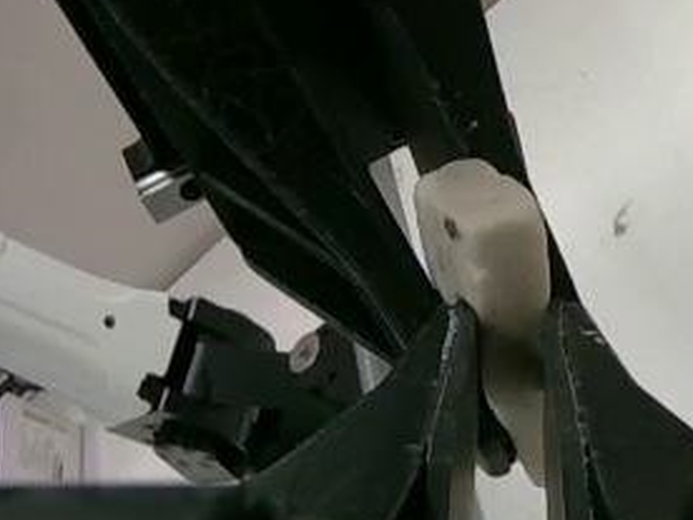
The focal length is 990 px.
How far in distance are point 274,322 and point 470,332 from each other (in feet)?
2.077

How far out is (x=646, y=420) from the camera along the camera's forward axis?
9.3 cm

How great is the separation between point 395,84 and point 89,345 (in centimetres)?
37.4

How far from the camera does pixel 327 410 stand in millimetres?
627

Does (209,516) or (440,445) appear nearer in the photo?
(209,516)

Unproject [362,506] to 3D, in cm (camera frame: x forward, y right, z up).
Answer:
(7.6, 0.1, -1.8)

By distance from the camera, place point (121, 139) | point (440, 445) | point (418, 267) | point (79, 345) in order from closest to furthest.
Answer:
1. point (440, 445)
2. point (418, 267)
3. point (79, 345)
4. point (121, 139)

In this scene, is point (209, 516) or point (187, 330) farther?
point (187, 330)

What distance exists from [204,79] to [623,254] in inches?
16.72

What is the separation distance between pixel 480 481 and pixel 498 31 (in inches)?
14.22

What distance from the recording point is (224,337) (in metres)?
0.565

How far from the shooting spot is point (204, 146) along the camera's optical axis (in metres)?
0.188

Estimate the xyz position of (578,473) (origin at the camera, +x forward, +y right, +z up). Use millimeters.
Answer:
(83, 20, -18)

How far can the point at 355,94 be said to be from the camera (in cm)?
18.9

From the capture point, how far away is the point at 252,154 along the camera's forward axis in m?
0.155

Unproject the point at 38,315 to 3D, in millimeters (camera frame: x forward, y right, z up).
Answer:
(513, -147, -26)

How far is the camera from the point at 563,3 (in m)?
0.700

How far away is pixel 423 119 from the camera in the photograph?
0.170 m

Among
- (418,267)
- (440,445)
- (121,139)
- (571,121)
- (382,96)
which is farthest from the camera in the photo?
(121,139)

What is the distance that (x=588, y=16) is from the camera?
66.9 centimetres

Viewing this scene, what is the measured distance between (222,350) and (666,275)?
24.2 centimetres

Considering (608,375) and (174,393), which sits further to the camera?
(174,393)
